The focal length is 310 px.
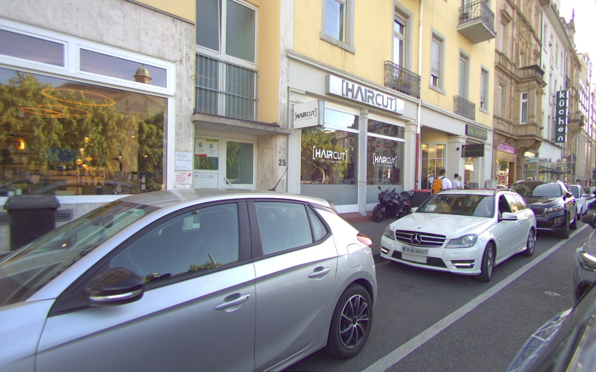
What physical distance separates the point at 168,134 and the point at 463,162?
14321 mm

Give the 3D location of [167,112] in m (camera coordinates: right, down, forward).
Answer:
(-2.45, -1.30, 5.95)

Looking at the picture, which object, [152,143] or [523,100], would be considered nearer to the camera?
[152,143]

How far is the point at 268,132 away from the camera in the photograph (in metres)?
7.96

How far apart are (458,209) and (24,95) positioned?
13.9 meters

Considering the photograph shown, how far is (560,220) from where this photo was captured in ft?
28.2

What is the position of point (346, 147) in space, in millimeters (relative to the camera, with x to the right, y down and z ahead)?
(1759, -1126, 10233)

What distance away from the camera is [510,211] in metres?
6.07

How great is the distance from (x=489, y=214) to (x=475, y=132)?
12.6 m

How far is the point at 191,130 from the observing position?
20.5ft

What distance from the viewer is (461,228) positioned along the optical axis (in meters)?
4.89

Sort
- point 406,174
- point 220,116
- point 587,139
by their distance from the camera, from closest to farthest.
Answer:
point 220,116 < point 406,174 < point 587,139

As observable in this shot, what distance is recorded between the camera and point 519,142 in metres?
21.2

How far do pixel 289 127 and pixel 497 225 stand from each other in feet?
15.7

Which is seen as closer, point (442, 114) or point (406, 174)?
point (406, 174)

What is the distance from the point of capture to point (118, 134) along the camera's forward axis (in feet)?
33.1

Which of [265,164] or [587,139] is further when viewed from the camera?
[587,139]

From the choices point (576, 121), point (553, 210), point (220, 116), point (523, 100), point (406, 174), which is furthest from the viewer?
point (576, 121)

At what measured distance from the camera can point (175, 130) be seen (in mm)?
6058

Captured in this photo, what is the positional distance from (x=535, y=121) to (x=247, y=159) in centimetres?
2116

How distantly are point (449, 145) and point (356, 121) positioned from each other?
7759 mm

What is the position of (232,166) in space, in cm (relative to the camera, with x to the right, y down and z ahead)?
(-189, -47, 941)

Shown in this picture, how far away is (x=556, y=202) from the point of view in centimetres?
877
